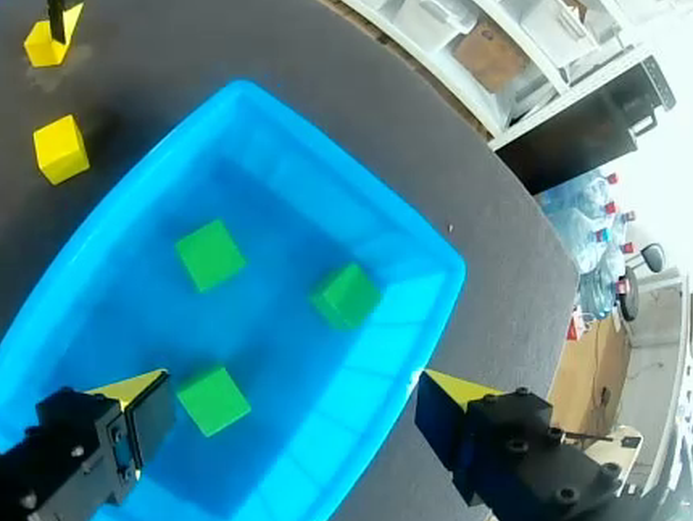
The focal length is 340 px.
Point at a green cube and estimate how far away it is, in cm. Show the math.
Location: (208, 252)
Edges: (185, 269), (233, 242)
Size in pixels = sqrt((233 - 185)**2 + (269 - 242)**2) = 55 px
Actual size ~ 2.9 cm
Depth = focal length * actual size / size in pixels = 340 * 2.9 / 55 = 17.9 cm
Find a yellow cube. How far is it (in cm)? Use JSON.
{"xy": [62, 155], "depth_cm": 16.2}
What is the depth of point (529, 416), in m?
0.063
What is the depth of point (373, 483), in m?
0.209
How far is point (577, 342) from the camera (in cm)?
144.0
